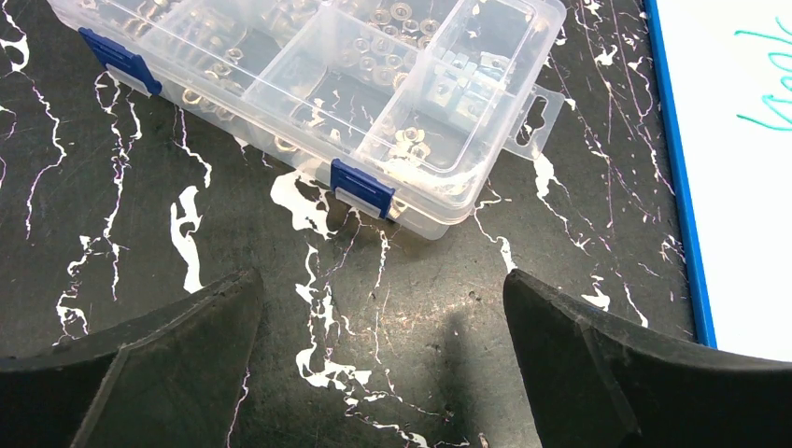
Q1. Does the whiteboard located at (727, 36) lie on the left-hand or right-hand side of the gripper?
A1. right

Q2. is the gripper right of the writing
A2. no

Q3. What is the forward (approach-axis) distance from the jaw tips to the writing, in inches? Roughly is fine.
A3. about 5 in

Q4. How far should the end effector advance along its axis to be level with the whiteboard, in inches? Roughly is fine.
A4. about 7 in

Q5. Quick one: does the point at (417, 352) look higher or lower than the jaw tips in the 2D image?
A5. lower

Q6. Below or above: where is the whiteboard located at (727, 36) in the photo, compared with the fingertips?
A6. above

